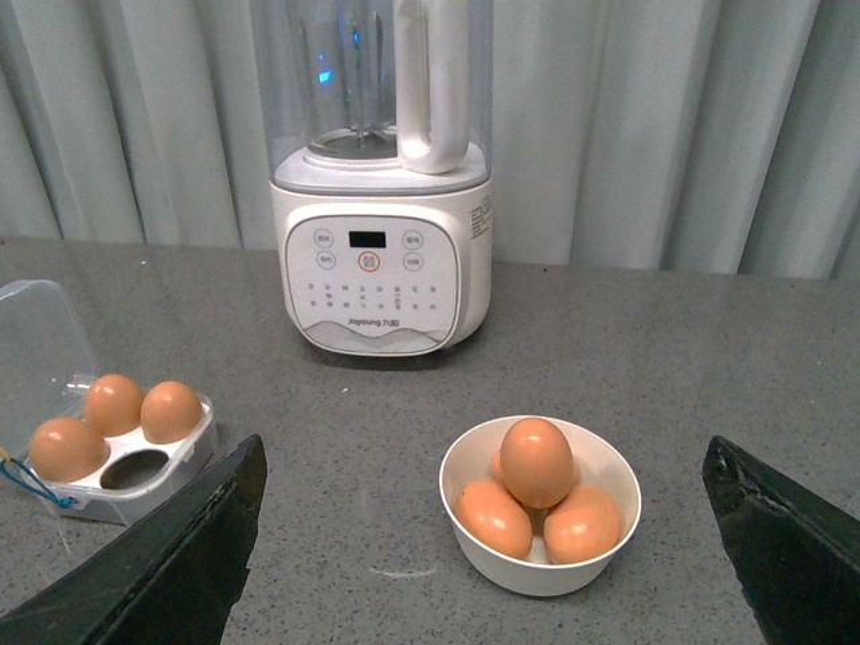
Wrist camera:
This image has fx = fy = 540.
What left-right shift would put the TCP in line with the egg located at (535, 461)? Reply in plain English. Not visible? Then just say n/a.
Answer: Best guess: 50 mm to the right.
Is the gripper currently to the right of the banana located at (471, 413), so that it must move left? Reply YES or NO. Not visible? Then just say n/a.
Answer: n/a
What's the forward offset of the can located at (462, 417) from the fingertips along the tool axis? Reply in plain English. Not visible? Then just say n/a.
Answer: n/a
